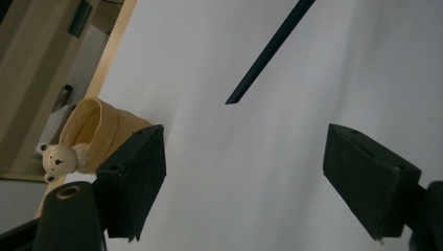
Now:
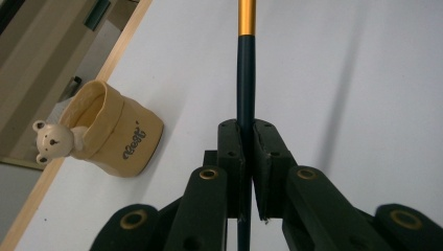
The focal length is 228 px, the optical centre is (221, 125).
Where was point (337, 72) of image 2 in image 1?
[313, 70]
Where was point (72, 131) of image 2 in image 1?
[74, 148]
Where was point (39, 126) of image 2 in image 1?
[42, 148]
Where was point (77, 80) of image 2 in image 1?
[68, 88]
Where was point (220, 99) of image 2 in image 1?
[209, 103]
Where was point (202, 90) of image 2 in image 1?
[191, 95]
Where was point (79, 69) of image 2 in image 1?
[69, 77]
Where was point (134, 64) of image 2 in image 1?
[123, 73]
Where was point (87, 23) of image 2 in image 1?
[70, 30]
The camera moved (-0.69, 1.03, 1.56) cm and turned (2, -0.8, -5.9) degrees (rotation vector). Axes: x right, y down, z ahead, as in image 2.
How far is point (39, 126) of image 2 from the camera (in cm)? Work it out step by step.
In image 1: (42, 148)
Lens distortion: small
Without the rotation = (42, 148) rotated by (-2, 0.8, 5.9) degrees = (45, 138)
Disparity in y = 138 - 126 = 12 px
Pixels from centre = 138 - 125 = 13 px
Depth = (focal length * move down - pixels from centre * move ahead) / disparity = (228 * 1.03 - 13 * 1.56) / 12 = (234.84 - 20.28) / 12 = 214.56 / 12 = 17.9 cm
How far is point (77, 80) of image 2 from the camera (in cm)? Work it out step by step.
In image 1: (68, 88)
Lens distortion: small
Without the rotation = (68, 88) rotated by (-2, 0.8, 5.9) degrees = (78, 81)
Disparity in x = 78 - 77 = 1 px, too small to triangulate
Estimated depth: about 191.0 cm
